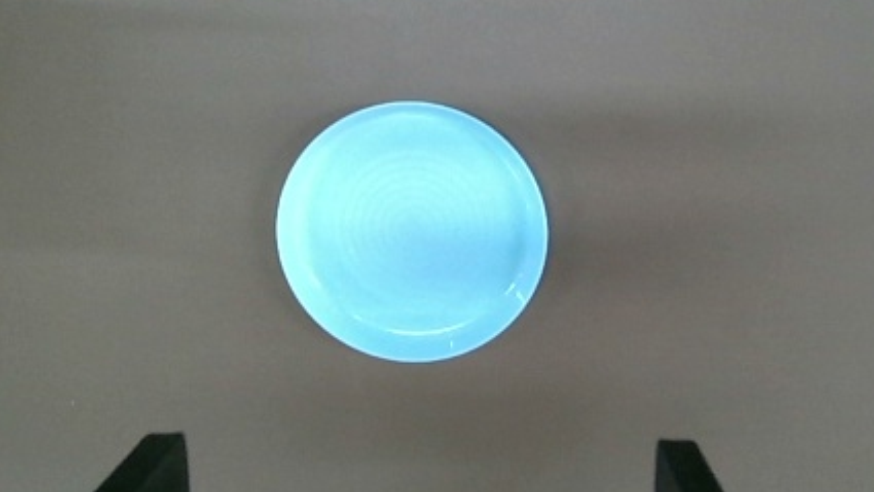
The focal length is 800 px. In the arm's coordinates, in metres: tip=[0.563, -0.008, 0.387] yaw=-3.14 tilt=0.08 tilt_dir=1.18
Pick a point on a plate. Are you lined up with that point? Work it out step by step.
Plate: at (410, 213)
Spot straight below the gripper: (478, 148)
Gap right in the picture: about -0.048 m
Gap up in the picture: about -0.046 m
Picture right, in the arm's axes = (cos(yaw), sin(yaw)) = (cos(-3.14), sin(-3.14)) = (-1.000, -0.002)
Picture up, in the arm's axes = (-sin(yaw), cos(yaw)) = (0.002, -1.000)
Move = gap right * picture right + gap up * picture up = -0.048 * (-1.000, -0.002) + (-0.046) * (0.002, -1.000) = (0.048, 0.046) m
Target = tip + move = (0.563, -0.008) + (0.048, 0.046) = (0.611, 0.038) m
Distance to move = sqrt(0.048^2 + 0.046^2) = 0.066 m
Lined up (within 0.02 m)? 0.066 >= 0.02, so no
